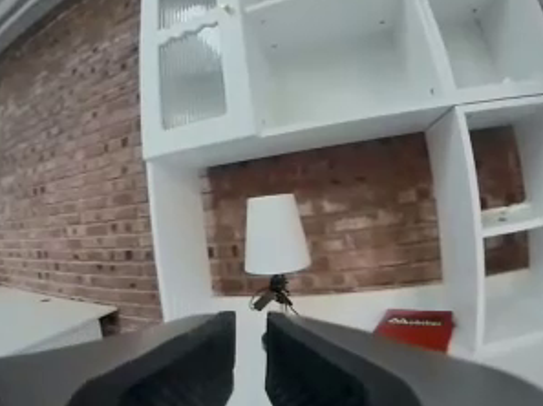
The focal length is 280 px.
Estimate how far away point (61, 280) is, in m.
1.224
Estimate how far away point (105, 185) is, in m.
1.139
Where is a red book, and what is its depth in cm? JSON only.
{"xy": [415, 326], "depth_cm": 53.9}
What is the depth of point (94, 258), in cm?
114.3
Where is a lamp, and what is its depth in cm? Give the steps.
Pixel: (276, 245)
Endpoints: (246, 253), (308, 250)
Apparent size = √((308 - 246)² + (253 - 250)²) = 62 px
Real size ≈ 14.2 cm
Distance = focal length × real size / apparent size = 280 × 14.2 / 62 = 64.1 cm
